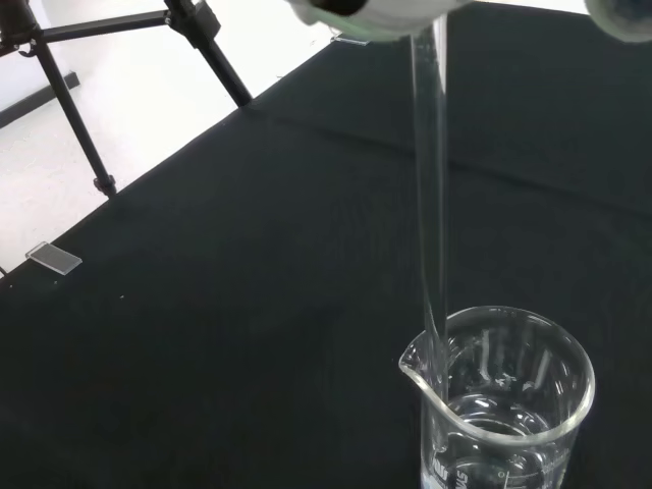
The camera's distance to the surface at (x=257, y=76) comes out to 212cm.
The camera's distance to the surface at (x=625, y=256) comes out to 42cm.
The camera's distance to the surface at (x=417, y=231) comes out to 46cm.
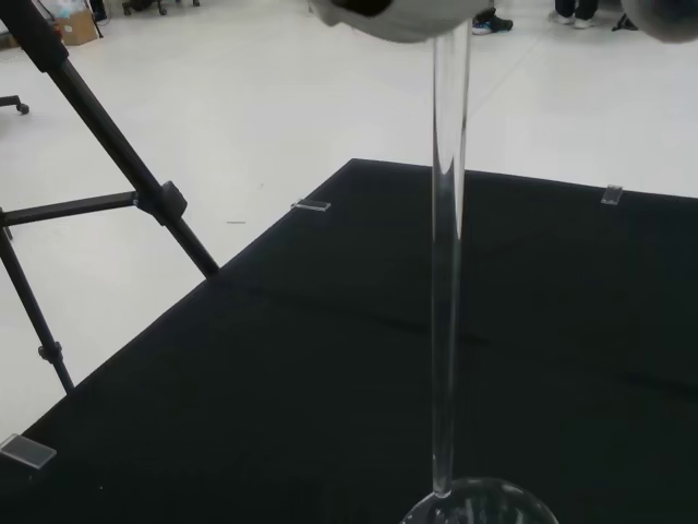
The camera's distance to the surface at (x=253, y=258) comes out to 71cm.
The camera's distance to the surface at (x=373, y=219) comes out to 77cm.
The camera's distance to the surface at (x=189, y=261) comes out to 206cm.
